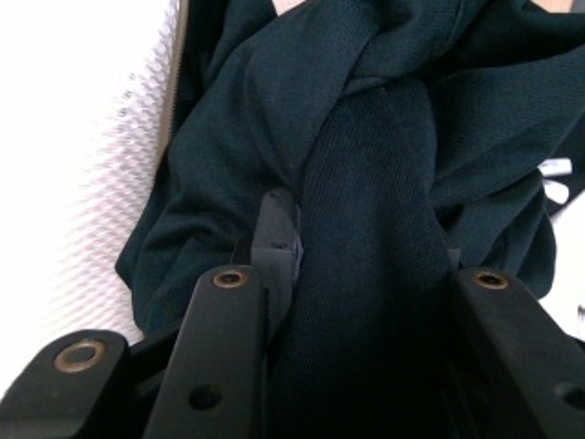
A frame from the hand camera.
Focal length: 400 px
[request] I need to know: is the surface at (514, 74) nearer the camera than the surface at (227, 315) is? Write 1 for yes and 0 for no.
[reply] 0
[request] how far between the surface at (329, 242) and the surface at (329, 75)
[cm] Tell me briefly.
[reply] Approximately 3.6 cm.
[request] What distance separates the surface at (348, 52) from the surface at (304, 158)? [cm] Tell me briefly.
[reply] Around 2.5 cm, point to point.
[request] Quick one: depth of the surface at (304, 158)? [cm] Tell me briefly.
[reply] Somewhere near 8.8 cm.
